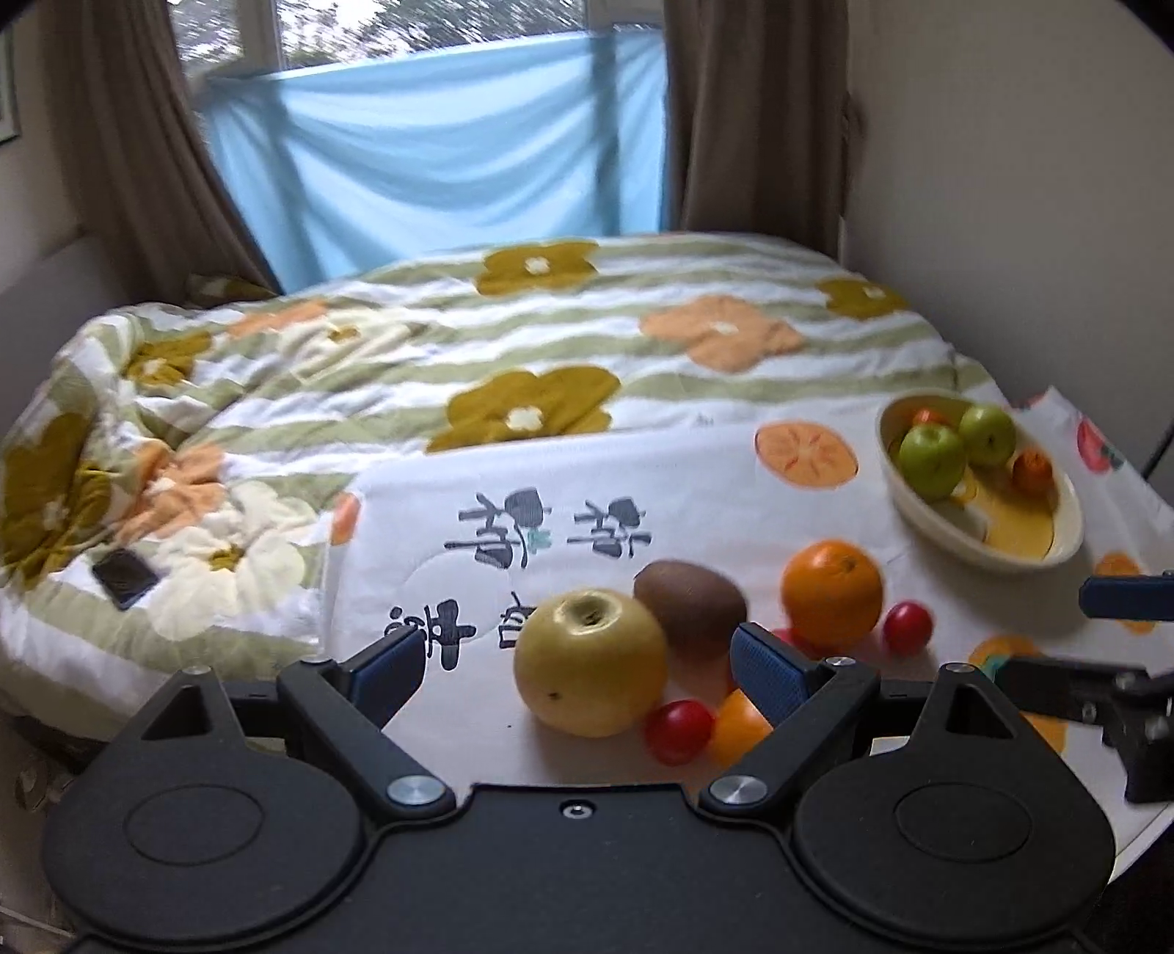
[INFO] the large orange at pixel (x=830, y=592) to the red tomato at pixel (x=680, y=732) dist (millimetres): 104
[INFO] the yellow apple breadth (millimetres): 71
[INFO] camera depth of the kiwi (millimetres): 271
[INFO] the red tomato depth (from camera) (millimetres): 230
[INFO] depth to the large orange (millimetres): 256
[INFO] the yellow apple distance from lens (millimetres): 225
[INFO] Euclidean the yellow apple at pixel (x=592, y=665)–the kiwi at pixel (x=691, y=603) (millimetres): 71
